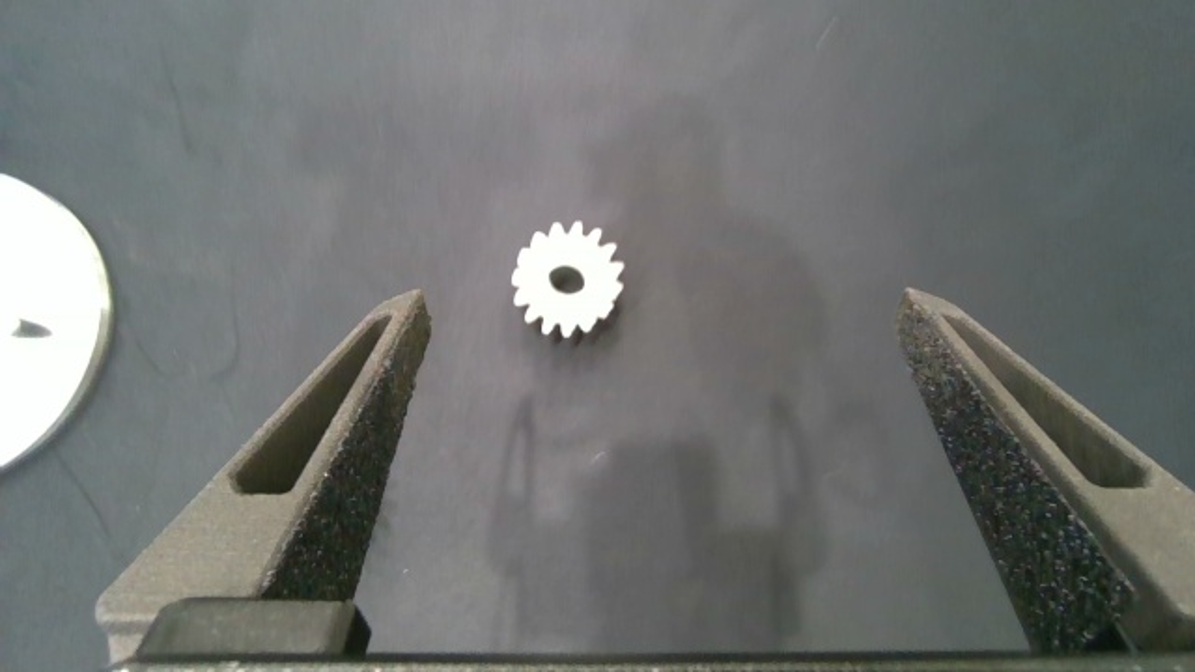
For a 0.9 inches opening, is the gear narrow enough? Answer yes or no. no
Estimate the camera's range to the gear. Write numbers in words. ten inches
